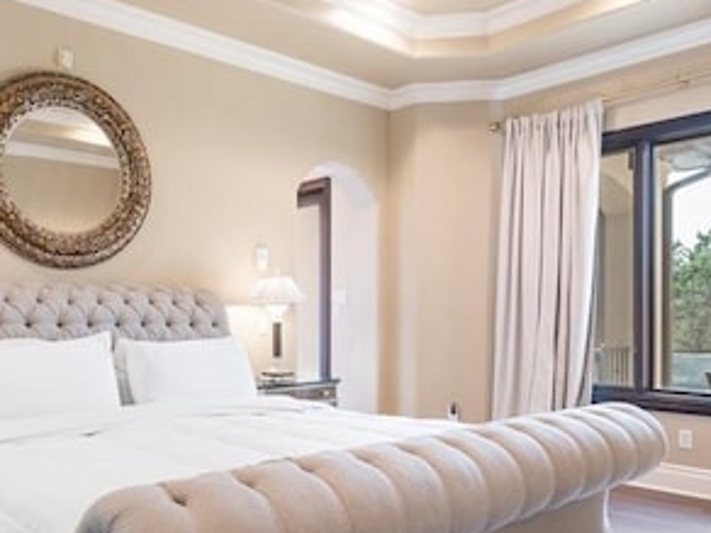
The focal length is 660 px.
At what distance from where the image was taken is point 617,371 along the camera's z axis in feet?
16.1

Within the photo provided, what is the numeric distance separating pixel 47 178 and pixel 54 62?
2.04ft

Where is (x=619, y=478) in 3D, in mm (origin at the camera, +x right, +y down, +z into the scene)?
(803, 678, 2227)

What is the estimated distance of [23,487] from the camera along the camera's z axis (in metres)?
1.48

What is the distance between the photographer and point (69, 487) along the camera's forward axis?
145 cm

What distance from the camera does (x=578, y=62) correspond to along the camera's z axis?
4.98 m

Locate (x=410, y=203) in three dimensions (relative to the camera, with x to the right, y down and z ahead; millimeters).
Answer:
(357, -461, 5269)

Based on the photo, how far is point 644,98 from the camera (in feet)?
15.8

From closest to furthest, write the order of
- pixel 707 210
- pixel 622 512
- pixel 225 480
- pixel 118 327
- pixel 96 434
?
pixel 225 480
pixel 96 434
pixel 118 327
pixel 622 512
pixel 707 210

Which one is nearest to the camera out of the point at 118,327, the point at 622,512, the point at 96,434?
the point at 96,434

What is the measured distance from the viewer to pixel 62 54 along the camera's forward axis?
3361mm

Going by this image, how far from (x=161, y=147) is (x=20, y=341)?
5.15 ft

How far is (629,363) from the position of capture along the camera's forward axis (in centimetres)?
486

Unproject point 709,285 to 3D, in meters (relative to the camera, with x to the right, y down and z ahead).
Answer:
(2.16, 0.15, 4.69)

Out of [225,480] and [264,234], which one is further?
[264,234]

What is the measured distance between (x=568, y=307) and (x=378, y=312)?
53.3 inches

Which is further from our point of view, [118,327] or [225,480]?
[118,327]

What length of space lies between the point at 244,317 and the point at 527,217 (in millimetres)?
2130

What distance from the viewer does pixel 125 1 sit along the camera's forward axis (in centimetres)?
359

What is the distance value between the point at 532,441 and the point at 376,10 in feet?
10.7

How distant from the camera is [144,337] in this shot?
3.41 meters

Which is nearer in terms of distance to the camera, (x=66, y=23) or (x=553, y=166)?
(x=66, y=23)

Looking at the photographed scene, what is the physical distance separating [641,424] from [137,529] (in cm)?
193
